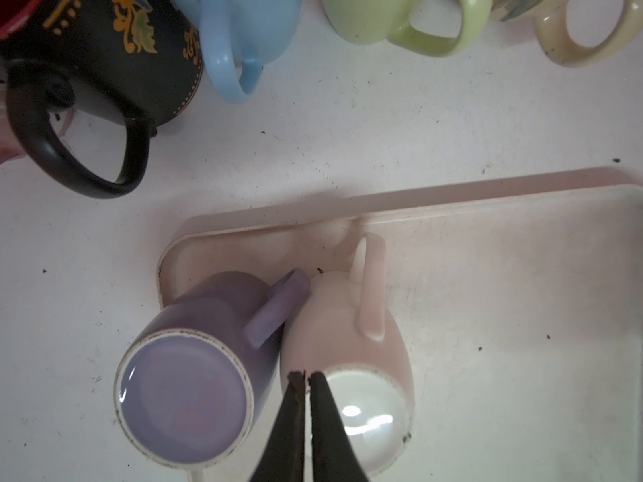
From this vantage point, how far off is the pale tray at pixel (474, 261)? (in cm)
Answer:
21.8 cm
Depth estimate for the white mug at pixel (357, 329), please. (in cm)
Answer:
13.4 cm
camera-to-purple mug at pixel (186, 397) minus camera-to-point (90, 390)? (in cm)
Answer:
-9.1 cm
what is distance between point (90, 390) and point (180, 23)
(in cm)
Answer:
28.3 cm
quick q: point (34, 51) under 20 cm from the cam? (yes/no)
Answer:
Yes
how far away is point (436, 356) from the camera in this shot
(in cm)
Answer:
22.7 cm
